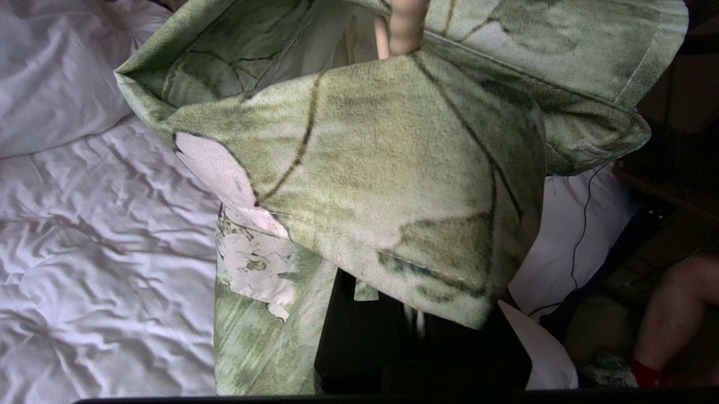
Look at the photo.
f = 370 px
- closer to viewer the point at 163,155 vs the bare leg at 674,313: the point at 163,155
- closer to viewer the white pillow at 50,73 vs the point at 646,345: the white pillow at 50,73
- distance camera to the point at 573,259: 108.8 cm
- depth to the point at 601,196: 105.1 cm
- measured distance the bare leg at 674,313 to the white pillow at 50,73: 170.9 cm
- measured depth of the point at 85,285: 53.1 cm
